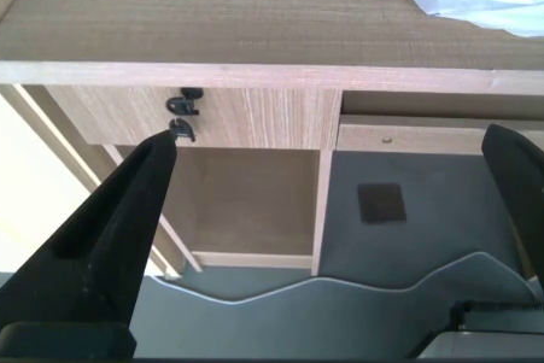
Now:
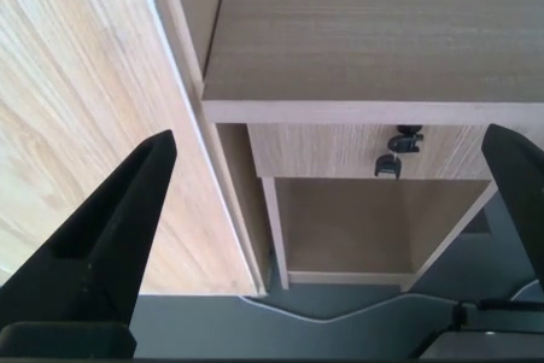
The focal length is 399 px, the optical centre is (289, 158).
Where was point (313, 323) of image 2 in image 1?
[221, 304]
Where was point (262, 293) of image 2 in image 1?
[172, 274]
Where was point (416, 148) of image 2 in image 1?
[196, 111]
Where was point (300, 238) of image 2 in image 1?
[210, 220]
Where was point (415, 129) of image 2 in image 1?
[197, 92]
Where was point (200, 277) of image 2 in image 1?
hidden
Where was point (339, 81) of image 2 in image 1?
[107, 45]
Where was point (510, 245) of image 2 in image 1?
[426, 234]
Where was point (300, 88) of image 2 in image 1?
[69, 50]
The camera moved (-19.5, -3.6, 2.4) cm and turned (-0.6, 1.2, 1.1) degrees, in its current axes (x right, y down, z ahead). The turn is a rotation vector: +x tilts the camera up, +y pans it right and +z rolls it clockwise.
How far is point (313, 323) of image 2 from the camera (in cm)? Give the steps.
Match in image 1: (221, 304)
Lens distortion: small
With the camera's turn undone = (221, 304) rotated by (0.6, -1.2, -1.1) degrees = (215, 301)
Disparity in x = 215 - 313 = -98 px
Pixels from centre = 215 - 289 = -74 px
Depth = (focal length * move right - pixels from centre * move ahead) / disparity = (399 * (-19.5) - (-74) * 2.4) / (-98) = (-7780.5 - (-177.6)) / (-98) = -7602.9 / (-98) = 77.6 cm
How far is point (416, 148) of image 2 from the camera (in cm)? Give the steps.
Match in image 1: (196, 111)
Lens distortion: small
With the camera's turn undone = (196, 111) rotated by (0.6, -1.2, -1.1) degrees = (186, 108)
Disparity in x = 186 - 416 = -230 px
Pixels from centre = 186 - 289 = -103 px
Depth = (focal length * move right - pixels from centre * move ahead) / disparity = (399 * (-19.5) - (-103) * 2.4) / (-230) = (-7780.5 - (-247.2)) / (-230) = -7533.3 / (-230) = 32.8 cm
